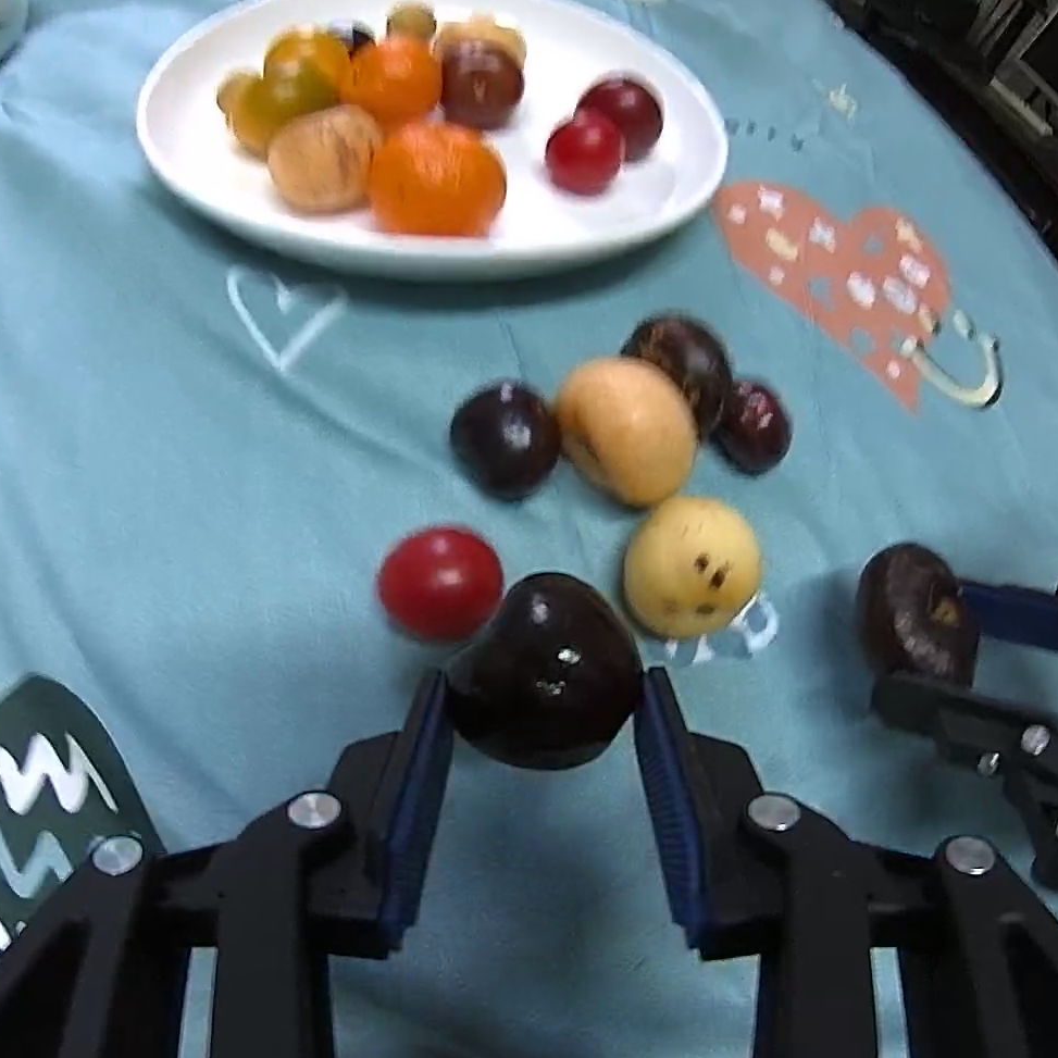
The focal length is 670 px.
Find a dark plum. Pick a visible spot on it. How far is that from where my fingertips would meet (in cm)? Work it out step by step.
Where the fingertips would meet: at (539, 690), depth: about 13.1 cm
Dark plum: at (543, 658), depth: about 10.8 cm
Ahead = object depth - fingertip depth = 10.8 - 13.1 = -2.3 cm
Right of the fingertips: about 0.1 cm
Down from the fingertips: about -1.2 cm
Straight-line distance = sqrt(ahead^2 + right^2 + down^2) = sqrt((-2.3)^2 + 0.1^2 + (-1.2)^2) = 2.6 cm
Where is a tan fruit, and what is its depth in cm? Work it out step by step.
Location: (630, 430)
Edges: (570, 371), (684, 485)
Size in pixels = sqrt((684 - 570)^2 + (485 - 371)^2) = 161 px
Actual size: about 4.5 cm
Depth = focal length * actual size / size in pixels = 670 * 4.5 / 161 = 18.7 cm
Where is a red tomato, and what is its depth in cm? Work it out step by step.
Location: (439, 582)
Edges: (395, 628), (484, 539)
Size in pixels = sqrt((484 - 395)^2 + (628 - 539)^2) = 126 px
Actual size: about 3.2 cm
Depth = focal length * actual size / size in pixels = 670 * 3.2 / 126 = 17.0 cm
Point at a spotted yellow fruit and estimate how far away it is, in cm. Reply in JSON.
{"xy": [692, 565], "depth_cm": 16.7}
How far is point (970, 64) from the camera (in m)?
0.801
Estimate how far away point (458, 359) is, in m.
0.210
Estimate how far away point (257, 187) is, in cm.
21.7
